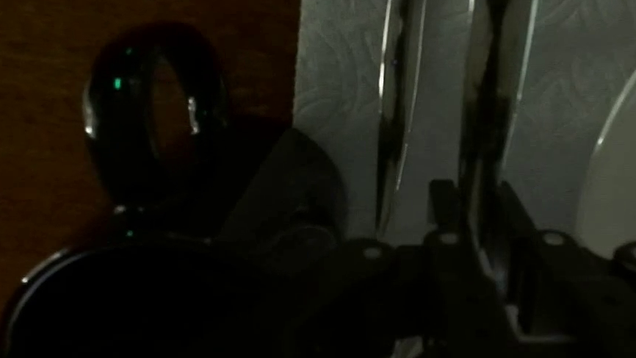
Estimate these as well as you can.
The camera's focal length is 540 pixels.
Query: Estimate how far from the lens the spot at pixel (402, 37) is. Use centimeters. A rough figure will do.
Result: approx. 19 centimeters
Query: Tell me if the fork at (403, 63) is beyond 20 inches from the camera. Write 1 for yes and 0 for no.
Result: 0
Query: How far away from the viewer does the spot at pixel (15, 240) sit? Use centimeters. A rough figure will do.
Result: approx. 24 centimeters
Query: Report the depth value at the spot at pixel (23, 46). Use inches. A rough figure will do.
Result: approx. 8 inches
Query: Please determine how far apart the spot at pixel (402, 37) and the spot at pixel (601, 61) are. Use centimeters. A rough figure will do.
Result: approx. 7 centimeters
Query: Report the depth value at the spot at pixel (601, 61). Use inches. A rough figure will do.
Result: approx. 7 inches
